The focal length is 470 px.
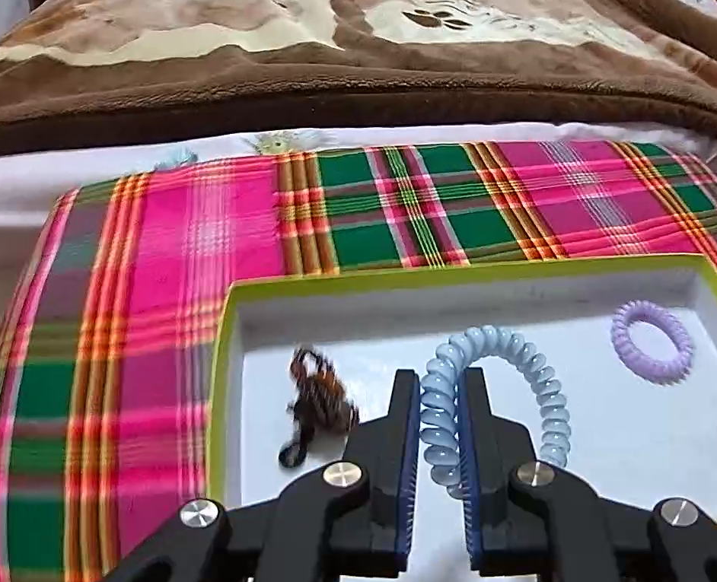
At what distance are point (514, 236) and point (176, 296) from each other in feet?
0.682

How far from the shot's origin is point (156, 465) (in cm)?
19.0

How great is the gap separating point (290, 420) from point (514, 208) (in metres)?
0.203

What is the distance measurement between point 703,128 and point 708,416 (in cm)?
49.4

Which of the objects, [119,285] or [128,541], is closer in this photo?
[128,541]

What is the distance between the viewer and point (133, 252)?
273 millimetres

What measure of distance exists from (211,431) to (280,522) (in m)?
0.110

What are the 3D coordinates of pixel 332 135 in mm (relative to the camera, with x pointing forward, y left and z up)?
(438, 28, 150)

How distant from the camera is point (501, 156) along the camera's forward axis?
0.339 meters

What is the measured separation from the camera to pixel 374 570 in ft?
0.230

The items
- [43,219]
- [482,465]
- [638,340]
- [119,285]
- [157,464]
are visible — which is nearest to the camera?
[482,465]

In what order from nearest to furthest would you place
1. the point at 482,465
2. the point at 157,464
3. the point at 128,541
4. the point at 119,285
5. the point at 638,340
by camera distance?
1. the point at 482,465
2. the point at 128,541
3. the point at 157,464
4. the point at 638,340
5. the point at 119,285

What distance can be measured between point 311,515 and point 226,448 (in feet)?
0.394

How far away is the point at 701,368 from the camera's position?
21.5cm

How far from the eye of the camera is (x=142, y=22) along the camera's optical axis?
658mm

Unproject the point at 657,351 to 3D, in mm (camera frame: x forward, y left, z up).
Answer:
(224, -166, -37)

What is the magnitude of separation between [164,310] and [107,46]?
588mm

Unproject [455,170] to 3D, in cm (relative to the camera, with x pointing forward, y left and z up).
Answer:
(32.5, -6.9, 8.7)

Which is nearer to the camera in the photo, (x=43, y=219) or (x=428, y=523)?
(x=428, y=523)

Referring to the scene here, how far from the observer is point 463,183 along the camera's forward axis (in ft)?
1.035

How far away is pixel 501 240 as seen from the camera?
282mm

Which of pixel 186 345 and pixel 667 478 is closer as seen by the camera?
pixel 667 478

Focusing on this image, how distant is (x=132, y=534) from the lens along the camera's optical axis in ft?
0.550
